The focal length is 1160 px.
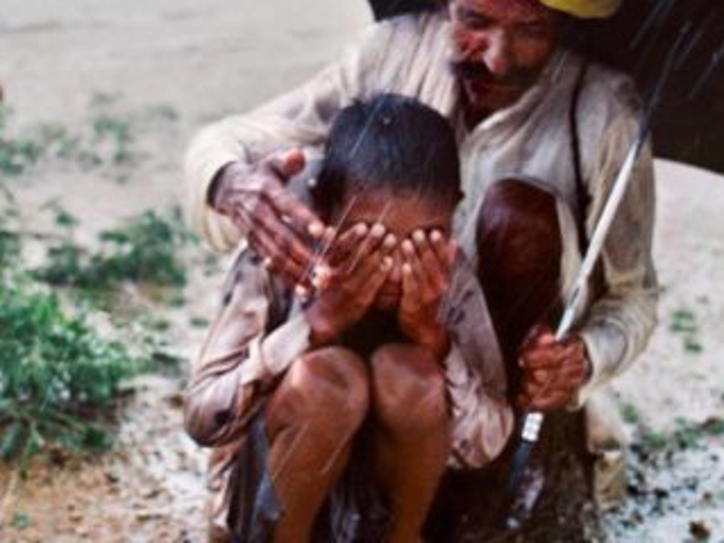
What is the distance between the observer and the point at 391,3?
11.0ft

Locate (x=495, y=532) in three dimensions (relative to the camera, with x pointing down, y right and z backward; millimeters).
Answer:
(714, 369, -3222)

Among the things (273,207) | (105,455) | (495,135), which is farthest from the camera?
(105,455)

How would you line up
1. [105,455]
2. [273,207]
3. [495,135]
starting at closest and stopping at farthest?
[273,207]
[495,135]
[105,455]

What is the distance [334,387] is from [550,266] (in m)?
0.67

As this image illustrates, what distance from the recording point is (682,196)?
6510 millimetres

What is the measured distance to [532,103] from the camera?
114 inches

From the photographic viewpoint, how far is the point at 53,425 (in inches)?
141

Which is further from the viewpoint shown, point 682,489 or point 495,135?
point 682,489

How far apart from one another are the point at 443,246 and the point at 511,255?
438 millimetres

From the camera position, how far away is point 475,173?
292cm

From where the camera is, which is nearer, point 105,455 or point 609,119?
point 609,119

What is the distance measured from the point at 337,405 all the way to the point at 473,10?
100cm

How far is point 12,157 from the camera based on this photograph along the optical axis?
260 inches

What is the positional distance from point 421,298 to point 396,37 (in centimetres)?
83

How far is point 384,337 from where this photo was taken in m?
2.60

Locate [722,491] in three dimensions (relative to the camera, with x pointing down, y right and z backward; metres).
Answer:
(0.67, 1.10, -3.56)

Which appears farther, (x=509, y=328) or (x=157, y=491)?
(x=157, y=491)

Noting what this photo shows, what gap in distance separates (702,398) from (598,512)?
97cm

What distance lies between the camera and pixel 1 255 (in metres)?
4.73

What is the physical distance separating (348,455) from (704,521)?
134cm

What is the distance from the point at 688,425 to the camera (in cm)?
396

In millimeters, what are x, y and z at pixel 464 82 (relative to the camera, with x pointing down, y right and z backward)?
(-472, 257, -2893)
